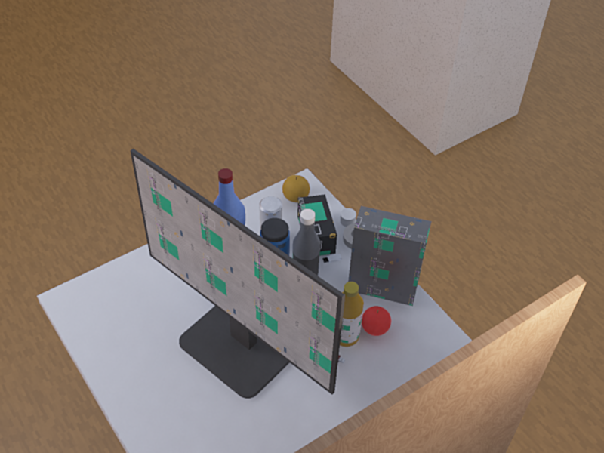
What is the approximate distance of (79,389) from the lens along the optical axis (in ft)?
8.857

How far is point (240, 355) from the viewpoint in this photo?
1737 millimetres

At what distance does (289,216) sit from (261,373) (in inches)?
17.81

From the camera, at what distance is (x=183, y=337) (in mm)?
1764

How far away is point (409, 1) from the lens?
3167 mm

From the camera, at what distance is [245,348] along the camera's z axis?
1749 mm

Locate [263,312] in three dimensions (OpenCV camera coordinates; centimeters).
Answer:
(-7.5, 16.6, 157.0)

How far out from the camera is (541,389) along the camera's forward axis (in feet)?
8.982

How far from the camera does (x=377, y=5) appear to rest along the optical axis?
335.4 cm

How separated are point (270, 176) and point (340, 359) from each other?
5.619ft

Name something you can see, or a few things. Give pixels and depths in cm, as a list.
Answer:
- bottle (307, 243): 174.6 cm

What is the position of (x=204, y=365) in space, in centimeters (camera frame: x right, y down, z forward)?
(-20.4, 29.3, 172.0)

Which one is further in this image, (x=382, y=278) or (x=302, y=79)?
(x=302, y=79)

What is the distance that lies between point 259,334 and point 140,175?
39.4 cm

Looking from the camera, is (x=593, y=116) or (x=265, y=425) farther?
(x=593, y=116)

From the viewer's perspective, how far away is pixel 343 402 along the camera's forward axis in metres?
1.681

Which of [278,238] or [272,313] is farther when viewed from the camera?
[278,238]

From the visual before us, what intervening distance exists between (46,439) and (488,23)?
213.2cm
